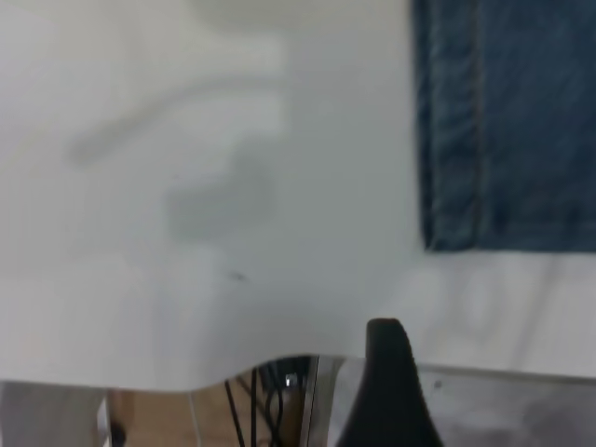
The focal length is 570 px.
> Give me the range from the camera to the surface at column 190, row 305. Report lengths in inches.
8.6in.
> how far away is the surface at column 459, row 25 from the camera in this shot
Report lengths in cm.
20.1cm.
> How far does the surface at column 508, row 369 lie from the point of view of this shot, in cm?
23.7cm.
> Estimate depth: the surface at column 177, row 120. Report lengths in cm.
20.2cm.
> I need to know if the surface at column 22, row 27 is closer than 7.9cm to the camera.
No.
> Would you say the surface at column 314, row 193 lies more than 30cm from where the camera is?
No.
